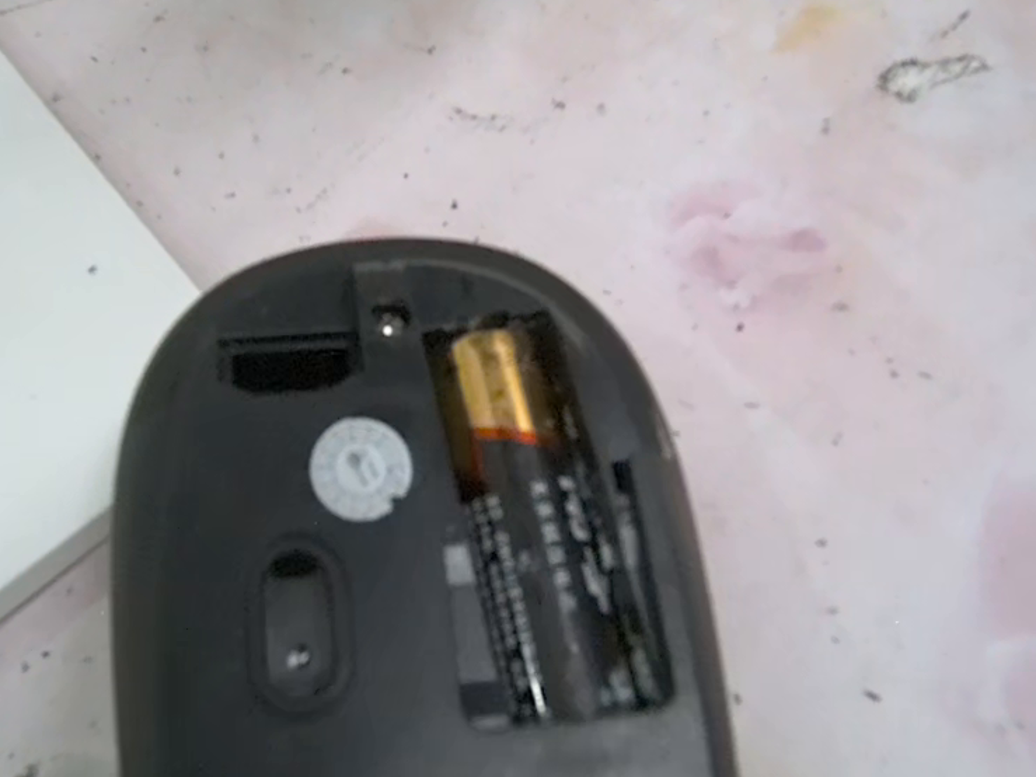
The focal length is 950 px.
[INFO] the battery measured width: 13 mm
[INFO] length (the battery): 39 mm
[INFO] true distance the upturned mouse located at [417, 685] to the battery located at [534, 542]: 18 mm
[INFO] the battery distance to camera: 95 mm
